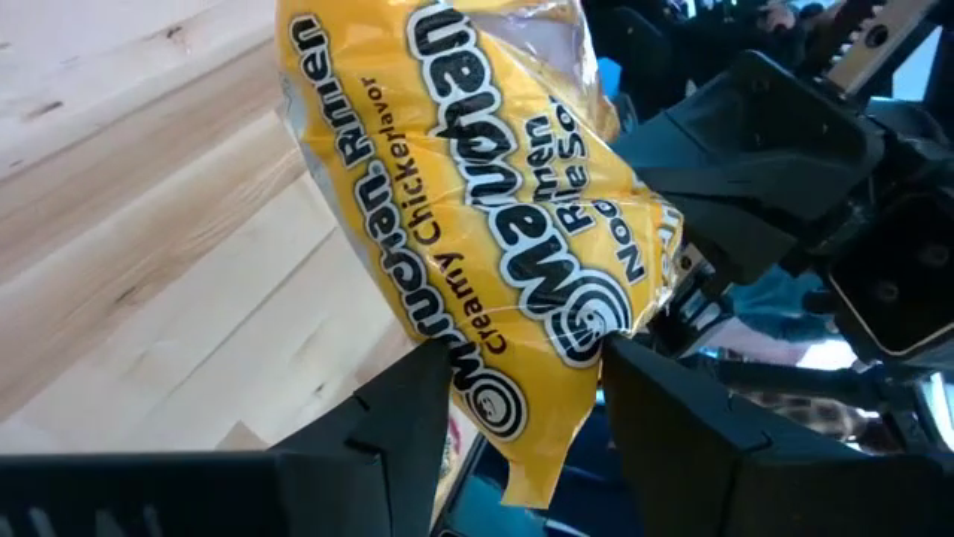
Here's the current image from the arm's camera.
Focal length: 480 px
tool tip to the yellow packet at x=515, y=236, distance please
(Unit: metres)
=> 0.028 metres.
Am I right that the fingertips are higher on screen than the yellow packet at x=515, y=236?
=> No.
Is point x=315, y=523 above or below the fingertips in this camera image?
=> Below.
